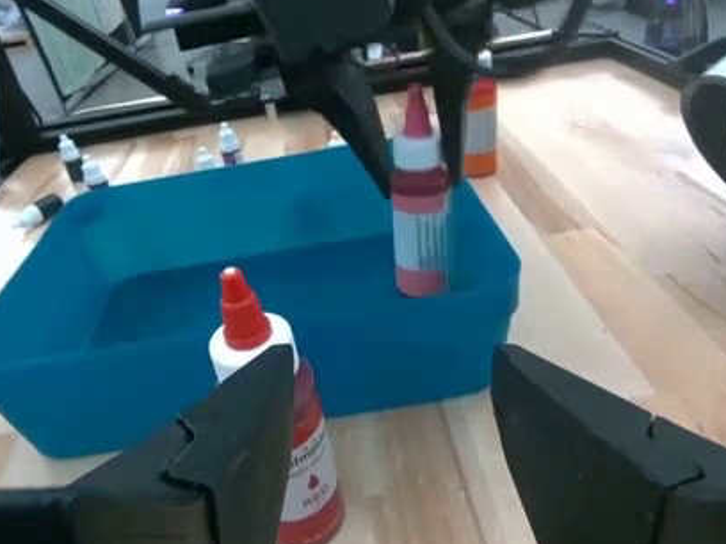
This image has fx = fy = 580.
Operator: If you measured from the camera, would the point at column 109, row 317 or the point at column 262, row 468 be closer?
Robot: The point at column 262, row 468
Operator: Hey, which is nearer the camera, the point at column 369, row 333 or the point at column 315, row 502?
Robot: The point at column 315, row 502
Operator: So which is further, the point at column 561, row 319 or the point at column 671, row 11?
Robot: The point at column 671, row 11
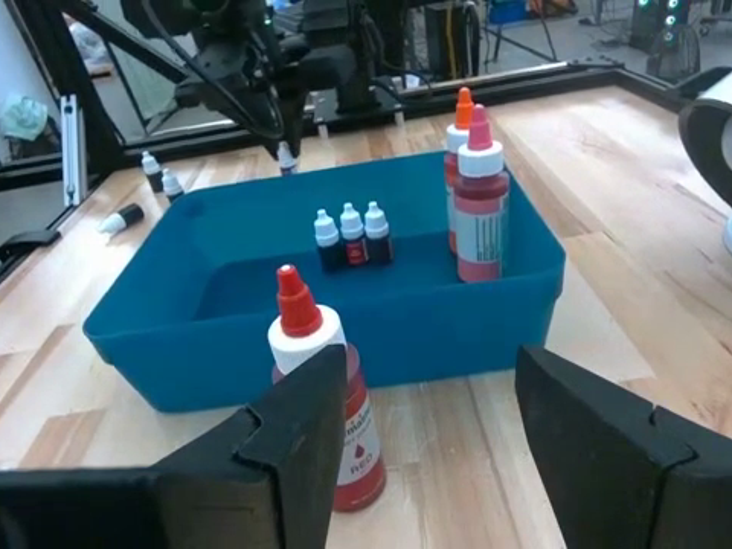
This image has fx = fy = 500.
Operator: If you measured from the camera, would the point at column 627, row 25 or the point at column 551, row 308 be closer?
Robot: The point at column 551, row 308
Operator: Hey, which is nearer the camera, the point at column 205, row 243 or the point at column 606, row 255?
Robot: The point at column 606, row 255
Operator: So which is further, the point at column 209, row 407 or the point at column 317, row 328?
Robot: The point at column 209, row 407
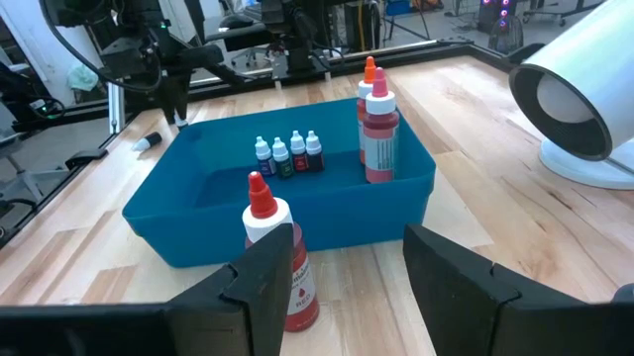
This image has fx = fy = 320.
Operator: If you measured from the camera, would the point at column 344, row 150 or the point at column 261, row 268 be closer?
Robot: The point at column 261, row 268
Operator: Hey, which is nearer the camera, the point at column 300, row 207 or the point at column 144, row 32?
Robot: The point at column 300, row 207
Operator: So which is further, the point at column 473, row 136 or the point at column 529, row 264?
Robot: The point at column 473, row 136
